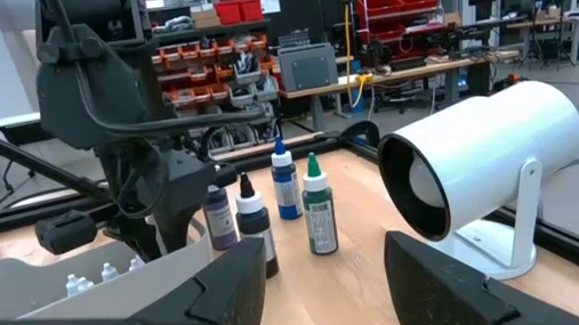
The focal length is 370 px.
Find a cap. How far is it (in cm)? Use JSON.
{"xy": [315, 178], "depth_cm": 40.8}
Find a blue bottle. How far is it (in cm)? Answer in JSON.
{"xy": [282, 163], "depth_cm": 50.5}
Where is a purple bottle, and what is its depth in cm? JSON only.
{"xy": [216, 208], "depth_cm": 46.5}
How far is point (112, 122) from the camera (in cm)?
25.1
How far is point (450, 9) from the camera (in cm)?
360.1
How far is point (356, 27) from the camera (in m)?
3.123
